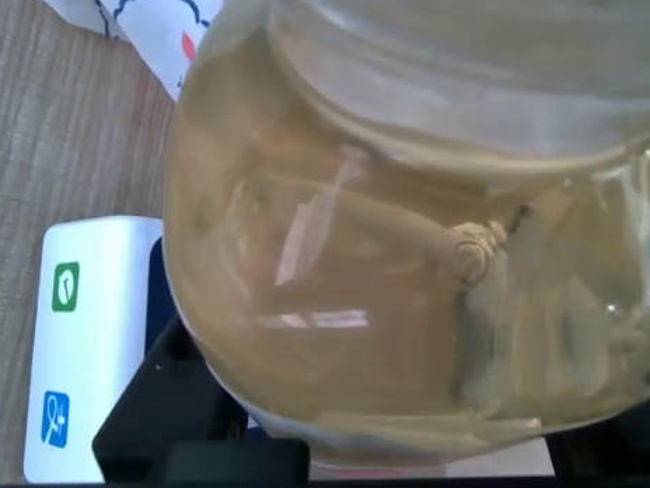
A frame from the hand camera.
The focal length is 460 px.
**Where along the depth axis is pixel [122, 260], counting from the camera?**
166 mm

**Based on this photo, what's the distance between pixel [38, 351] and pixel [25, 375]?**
14 mm

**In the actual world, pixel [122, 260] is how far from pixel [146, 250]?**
9 mm

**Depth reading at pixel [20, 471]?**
181 mm

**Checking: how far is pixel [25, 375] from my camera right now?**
185 mm

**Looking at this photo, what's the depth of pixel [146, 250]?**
170 mm

